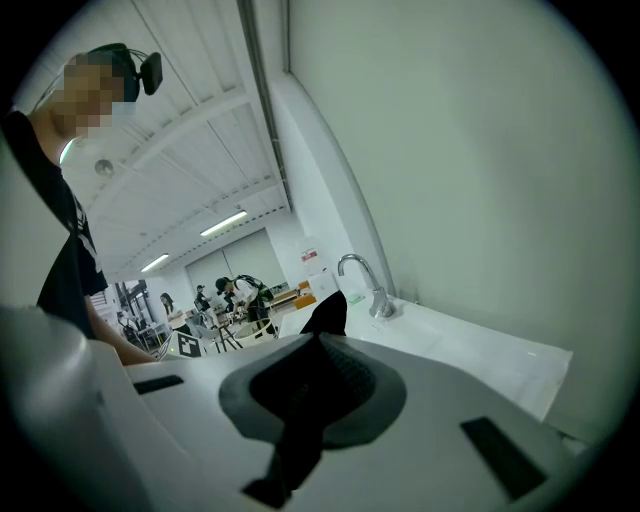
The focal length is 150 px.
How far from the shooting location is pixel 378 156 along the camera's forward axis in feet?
1.660

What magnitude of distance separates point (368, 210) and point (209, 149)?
2152mm

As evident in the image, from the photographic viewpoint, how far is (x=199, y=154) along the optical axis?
1.437 m

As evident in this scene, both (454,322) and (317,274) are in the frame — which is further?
(317,274)

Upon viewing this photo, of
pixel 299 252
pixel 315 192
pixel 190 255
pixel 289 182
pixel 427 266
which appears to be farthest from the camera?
pixel 190 255

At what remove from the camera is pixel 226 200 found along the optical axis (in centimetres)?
269.7

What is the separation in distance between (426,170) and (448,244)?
0.745 feet

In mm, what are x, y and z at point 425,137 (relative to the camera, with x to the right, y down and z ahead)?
(288, -323, 294)

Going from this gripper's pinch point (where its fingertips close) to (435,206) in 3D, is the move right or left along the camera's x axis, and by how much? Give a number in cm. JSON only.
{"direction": "right", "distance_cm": 35.2}

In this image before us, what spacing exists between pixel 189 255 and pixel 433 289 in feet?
20.162

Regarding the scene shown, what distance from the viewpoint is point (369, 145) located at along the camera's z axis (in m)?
0.521

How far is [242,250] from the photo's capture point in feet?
14.758

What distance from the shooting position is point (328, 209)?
0.884 metres

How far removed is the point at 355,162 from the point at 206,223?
3.835 metres

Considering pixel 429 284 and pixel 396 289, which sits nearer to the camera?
pixel 429 284

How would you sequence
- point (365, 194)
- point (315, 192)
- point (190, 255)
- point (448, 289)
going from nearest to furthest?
point (448, 289), point (365, 194), point (315, 192), point (190, 255)

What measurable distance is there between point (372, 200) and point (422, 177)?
0.314 meters

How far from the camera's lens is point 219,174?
2001 mm

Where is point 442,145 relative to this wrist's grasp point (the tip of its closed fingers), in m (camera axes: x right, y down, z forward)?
(0.316, -0.332, 0.156)

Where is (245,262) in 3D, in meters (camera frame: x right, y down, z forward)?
(-2.325, 0.181, 4.514)

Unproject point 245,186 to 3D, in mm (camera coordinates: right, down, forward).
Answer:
(-1455, -1396, 2671)

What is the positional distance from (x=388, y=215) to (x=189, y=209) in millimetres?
3430

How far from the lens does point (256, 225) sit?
440.9 centimetres

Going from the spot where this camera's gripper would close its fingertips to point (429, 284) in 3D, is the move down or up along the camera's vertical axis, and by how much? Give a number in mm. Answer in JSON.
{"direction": "down", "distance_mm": 53}

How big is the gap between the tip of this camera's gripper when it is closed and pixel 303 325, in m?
0.714

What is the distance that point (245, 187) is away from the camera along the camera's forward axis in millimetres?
2702

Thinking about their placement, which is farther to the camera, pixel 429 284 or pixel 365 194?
pixel 365 194
